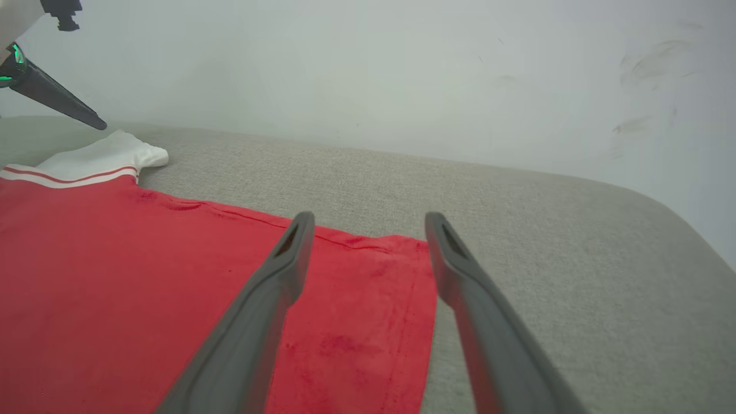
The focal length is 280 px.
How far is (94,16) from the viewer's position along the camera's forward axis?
0.492 metres

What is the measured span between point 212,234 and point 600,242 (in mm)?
329

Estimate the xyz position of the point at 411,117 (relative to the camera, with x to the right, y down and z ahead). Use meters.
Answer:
(0.079, -0.146, 0.485)

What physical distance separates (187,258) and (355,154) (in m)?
0.219

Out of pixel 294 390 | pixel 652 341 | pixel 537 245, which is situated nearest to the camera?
pixel 294 390

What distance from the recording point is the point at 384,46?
0.428 m

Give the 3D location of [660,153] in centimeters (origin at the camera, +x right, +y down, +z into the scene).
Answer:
(47.5, -7.8, 43.0)

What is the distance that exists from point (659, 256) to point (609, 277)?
0.075 m

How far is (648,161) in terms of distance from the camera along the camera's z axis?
0.441 m

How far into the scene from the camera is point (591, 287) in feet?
0.664

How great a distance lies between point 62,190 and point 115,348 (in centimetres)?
21.2

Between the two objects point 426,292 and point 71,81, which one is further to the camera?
point 71,81

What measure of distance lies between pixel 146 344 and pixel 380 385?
0.443 feet

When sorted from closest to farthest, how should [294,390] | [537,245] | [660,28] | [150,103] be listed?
1. [294,390]
2. [537,245]
3. [660,28]
4. [150,103]

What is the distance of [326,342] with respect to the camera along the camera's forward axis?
0.160 m

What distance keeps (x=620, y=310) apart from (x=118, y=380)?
314mm

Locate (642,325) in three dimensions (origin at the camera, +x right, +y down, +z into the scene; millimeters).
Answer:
(189, 84, 180)

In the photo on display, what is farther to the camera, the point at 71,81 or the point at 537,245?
the point at 71,81

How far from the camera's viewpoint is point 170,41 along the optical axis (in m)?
0.492

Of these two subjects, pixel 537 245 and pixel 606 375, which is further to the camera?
pixel 537 245

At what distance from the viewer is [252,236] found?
0.220 m

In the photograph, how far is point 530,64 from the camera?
1.316 feet

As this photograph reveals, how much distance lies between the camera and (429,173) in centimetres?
31.9
